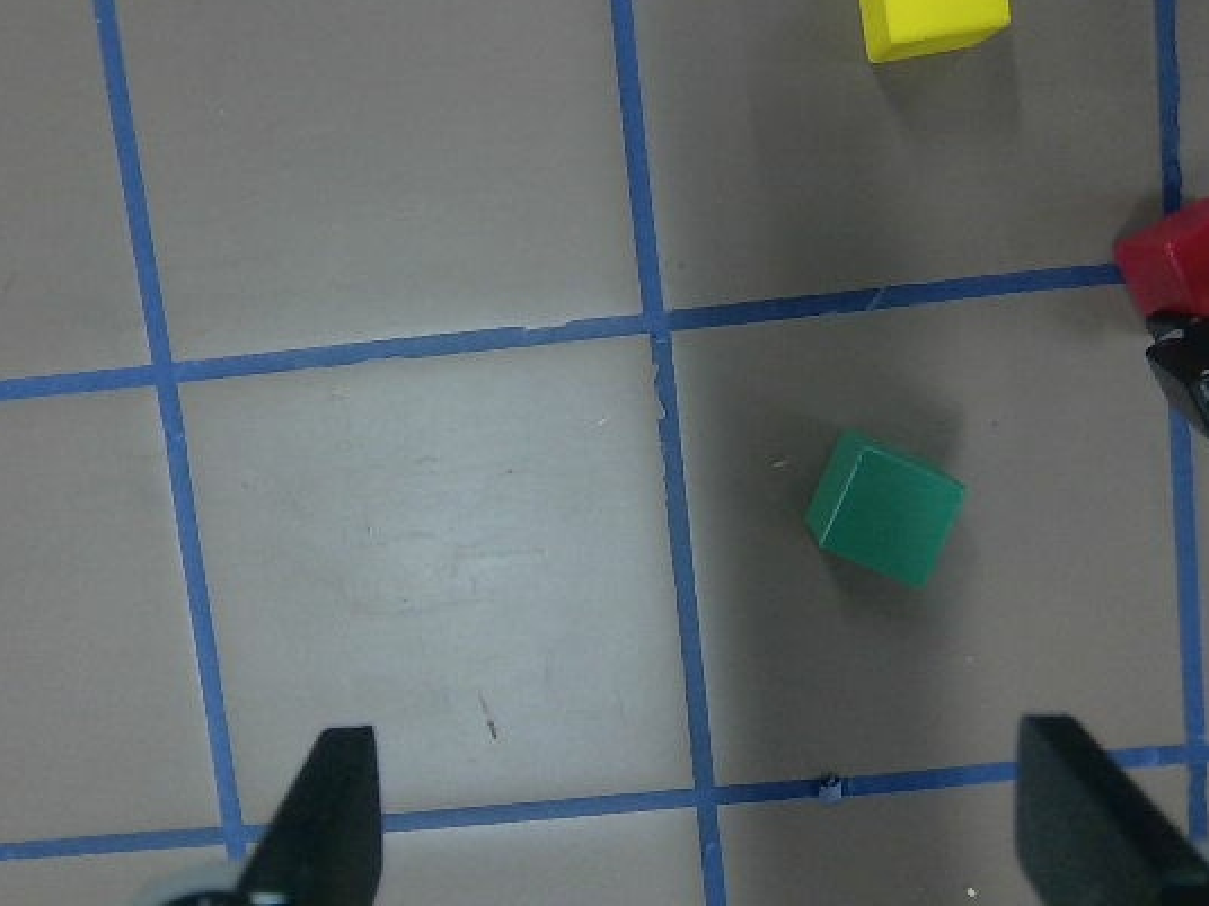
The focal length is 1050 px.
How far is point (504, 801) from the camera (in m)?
0.527
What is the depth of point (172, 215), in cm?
49.8
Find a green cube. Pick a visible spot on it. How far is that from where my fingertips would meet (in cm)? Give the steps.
Where the fingertips would meet: at (689, 744), depth ≈ 16.0 cm
Green cube: at (885, 510), depth ≈ 45.1 cm
Ahead = object depth − fingertip depth = 45.1 − 16.0 = 29.1 cm
Right of the fingertips ≈ 10.7 cm
Down from the fingertips ≈ 0.3 cm
Total distance = √(ahead² + right² + down²) = √(29.1² + 10.7² + 0.3²) = 31.0 cm
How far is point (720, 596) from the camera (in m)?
0.511
